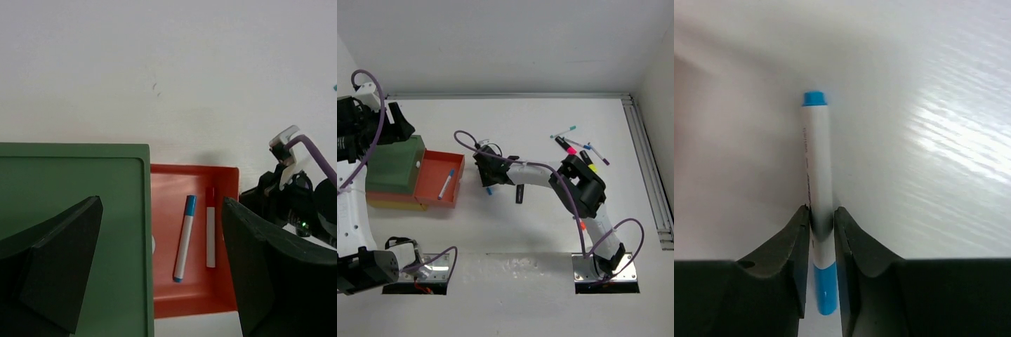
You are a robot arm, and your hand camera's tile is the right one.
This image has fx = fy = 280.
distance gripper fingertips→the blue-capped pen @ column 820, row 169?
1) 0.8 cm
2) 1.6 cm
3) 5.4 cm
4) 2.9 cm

4) 2.9 cm

